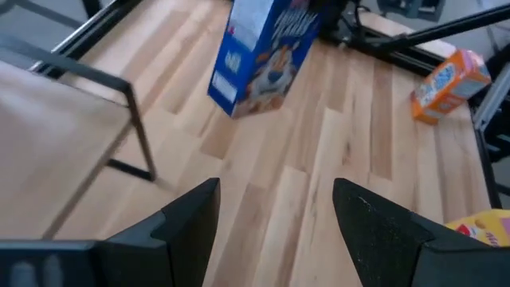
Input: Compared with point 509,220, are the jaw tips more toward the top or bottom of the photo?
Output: top
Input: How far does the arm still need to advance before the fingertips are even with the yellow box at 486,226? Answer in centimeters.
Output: around 14.1 cm
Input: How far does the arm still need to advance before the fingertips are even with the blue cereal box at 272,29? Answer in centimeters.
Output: around 11.5 cm
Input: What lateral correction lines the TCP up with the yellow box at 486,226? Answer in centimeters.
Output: right: 24.6 cm
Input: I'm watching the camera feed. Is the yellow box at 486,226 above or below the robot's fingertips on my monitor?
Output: below
